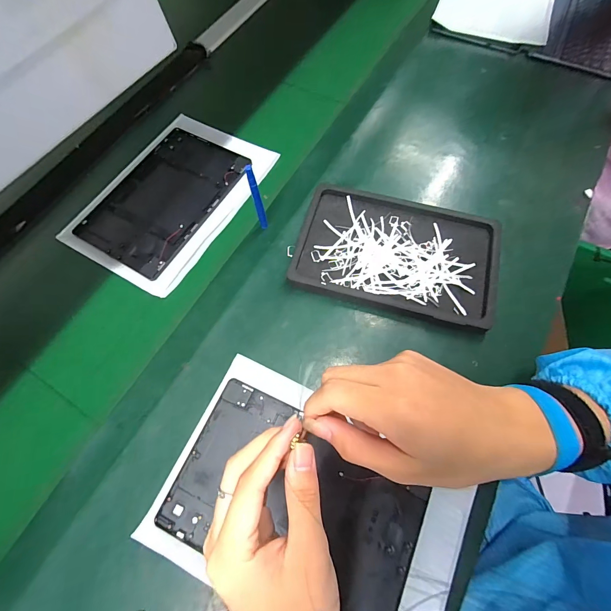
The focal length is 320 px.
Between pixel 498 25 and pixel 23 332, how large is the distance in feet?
3.012

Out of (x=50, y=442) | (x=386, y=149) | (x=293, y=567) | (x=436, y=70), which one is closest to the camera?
(x=293, y=567)

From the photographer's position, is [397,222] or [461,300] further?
[397,222]

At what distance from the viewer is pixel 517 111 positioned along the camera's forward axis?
51.2cm

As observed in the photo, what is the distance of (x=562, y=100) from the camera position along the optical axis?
0.514 metres

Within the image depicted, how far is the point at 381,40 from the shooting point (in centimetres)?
55.8

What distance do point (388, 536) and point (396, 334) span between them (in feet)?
0.664

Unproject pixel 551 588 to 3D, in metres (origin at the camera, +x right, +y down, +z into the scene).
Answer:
(0.206, 0.237, 0.268)

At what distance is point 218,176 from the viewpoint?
19.18 inches

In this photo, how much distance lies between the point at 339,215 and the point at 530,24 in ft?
1.803

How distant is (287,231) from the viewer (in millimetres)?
430

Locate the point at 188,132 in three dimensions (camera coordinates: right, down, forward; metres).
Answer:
(-0.190, -0.282, 0.522)

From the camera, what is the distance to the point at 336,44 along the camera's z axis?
0.553 metres

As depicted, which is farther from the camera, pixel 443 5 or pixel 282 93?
pixel 443 5

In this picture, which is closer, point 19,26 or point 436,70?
point 19,26

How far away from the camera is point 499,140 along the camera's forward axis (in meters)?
0.491

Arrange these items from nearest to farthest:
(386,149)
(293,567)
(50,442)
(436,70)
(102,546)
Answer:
(293,567) → (102,546) → (50,442) → (386,149) → (436,70)

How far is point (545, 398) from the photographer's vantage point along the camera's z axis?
0.748ft

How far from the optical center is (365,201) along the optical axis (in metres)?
0.438

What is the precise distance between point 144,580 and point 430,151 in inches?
24.73

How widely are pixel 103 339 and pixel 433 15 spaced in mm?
763

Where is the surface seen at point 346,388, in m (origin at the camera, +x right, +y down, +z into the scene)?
(0.026, 0.053, 0.204)

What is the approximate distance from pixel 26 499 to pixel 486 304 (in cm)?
53.7
